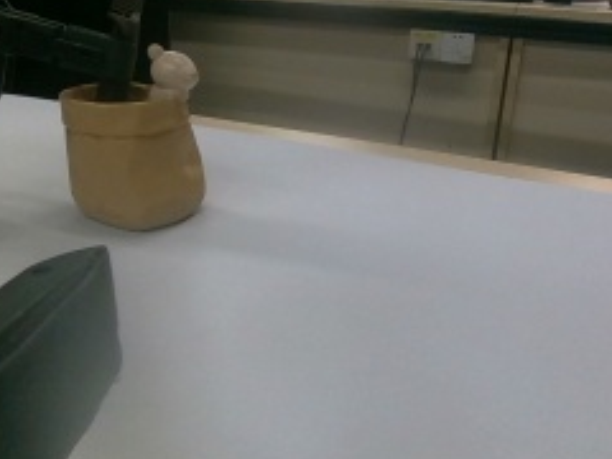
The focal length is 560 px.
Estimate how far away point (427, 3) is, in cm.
138.2
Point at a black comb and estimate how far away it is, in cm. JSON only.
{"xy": [126, 16], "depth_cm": 32.7}
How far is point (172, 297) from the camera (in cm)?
27.5
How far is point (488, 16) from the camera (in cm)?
136.2
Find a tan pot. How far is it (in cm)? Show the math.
Location: (131, 141)
Edge pixels: (127, 103), (143, 227)
Span in pixels = sqrt((143 - 127)^2 + (227 - 103)^2) = 125 px
Actual span: about 7.3 cm
Distance from the camera = focal length * actual span / span in pixels = 560 * 7.3 / 125 = 32.7 cm
